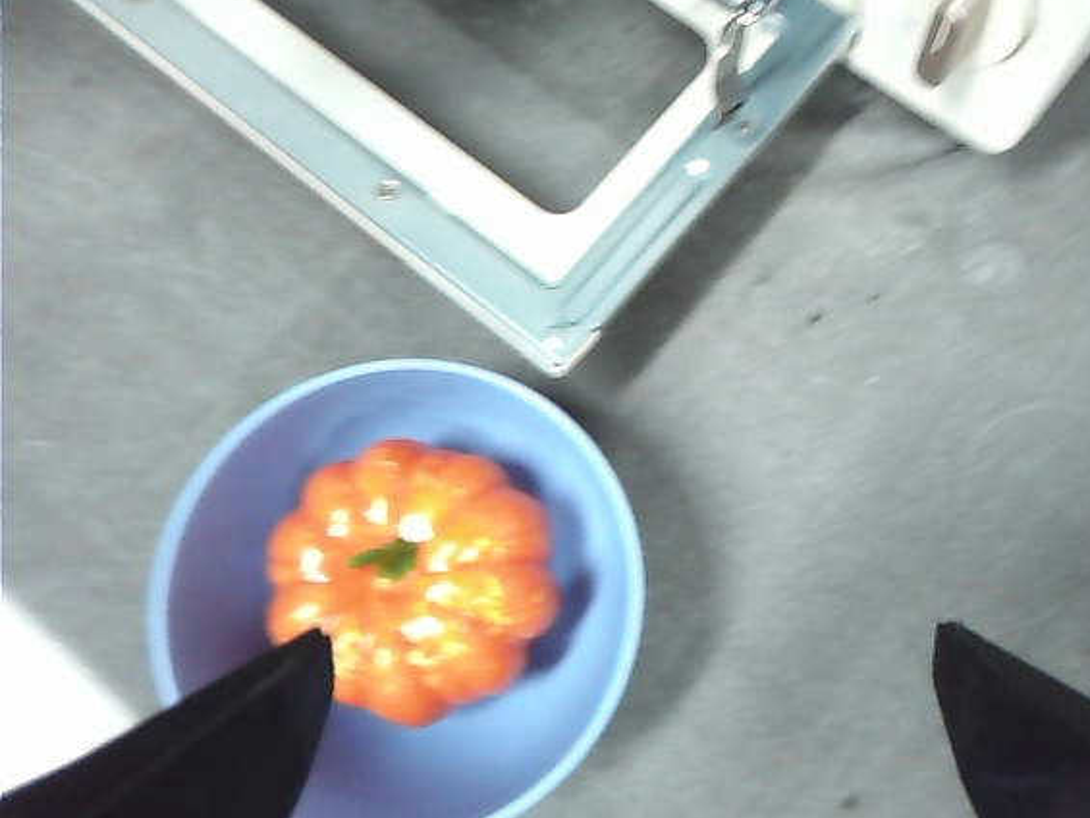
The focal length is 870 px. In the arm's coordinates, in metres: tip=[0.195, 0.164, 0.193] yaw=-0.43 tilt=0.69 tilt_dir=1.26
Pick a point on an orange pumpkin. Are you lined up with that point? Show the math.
Orange pumpkin: at (409, 554)
Where the gripper would land if lowered straight down: (677, 698)
Error right in the image ≈ -0.071 m
Error up in the image ≈ 0.035 m
Image right, in the arm's axes = (cos(yaw), sin(yaw)) = (cos(-0.43), sin(-0.43)) = (0.909, -0.417)
Image up, in the arm's axes = (-sin(yaw), cos(yaw)) = (0.417, 0.909)
Move = error right · image right + error up · image up = -0.071 · (0.909, -0.417) + 0.035 · (0.417, 0.909) = (-0.050, 0.061) m
New position = tip + move = (0.195, 0.164) + (-0.050, 0.061) = (0.145, 0.225) m
Length of the move = √((-0.050)² + 0.061²) = 0.079 m
Lined up (within 0.02 m)? 0.079 ≥ 0.02, so no
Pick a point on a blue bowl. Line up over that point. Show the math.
Blue bowl: at (392, 790)
Where the gripper would land if lowered straight down: (677, 698)
Error right in the image ≈ -0.081 m
Error up in the image ≈ -0.027 m
Image right, in the arm's axes = (cos(yaw), sin(yaw)) = (cos(-0.43), sin(-0.43)) = (0.909, -0.417)
Image up, in the arm's axes = (-sin(yaw), cos(yaw)) = (0.417, 0.909)
Move = error right · image right + error up · image up = -0.081 · (0.909, -0.417) + (-0.027) · (0.417, 0.909) = (-0.085, 0.009) m
New position = tip + move = (0.195, 0.164) + (-0.085, 0.009) = (0.110, 0.173) m
Length of the move = √((-0.085)² + 0.009²) = 0.085 m
Lined up to begin with (within 0.02 m)? 0.085 ≥ 0.02, so no
